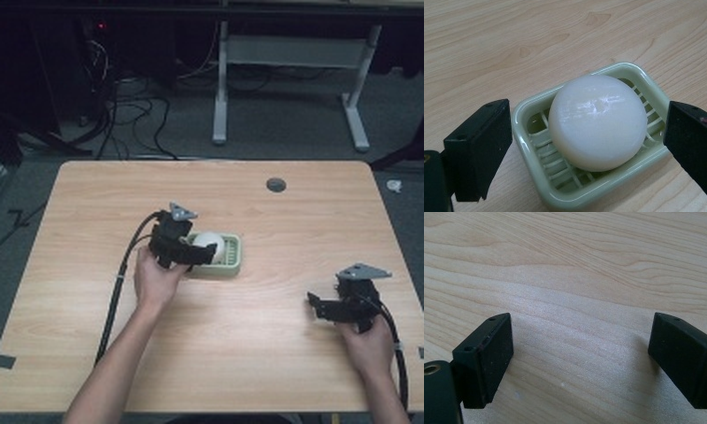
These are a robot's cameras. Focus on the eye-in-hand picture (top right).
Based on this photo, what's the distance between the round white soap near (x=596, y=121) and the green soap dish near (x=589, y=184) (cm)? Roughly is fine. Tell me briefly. Roughly 4 cm.
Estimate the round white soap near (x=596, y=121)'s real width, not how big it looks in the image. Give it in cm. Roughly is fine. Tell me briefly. Somewhere near 6 cm.
